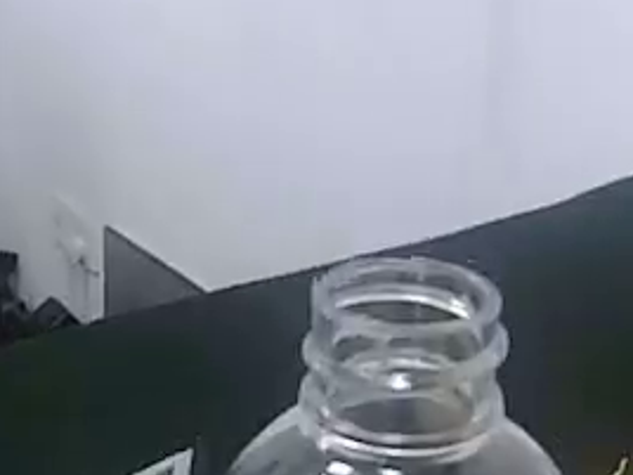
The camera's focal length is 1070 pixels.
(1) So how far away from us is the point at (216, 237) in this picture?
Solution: 1.163 m
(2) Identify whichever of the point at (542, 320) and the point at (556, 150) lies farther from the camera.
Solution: The point at (556, 150)
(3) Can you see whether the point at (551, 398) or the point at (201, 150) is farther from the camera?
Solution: The point at (201, 150)
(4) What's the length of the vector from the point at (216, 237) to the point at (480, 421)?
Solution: 1.062 m
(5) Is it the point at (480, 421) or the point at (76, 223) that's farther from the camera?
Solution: The point at (76, 223)
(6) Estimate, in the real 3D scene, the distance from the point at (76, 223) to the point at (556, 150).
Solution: 0.814 m
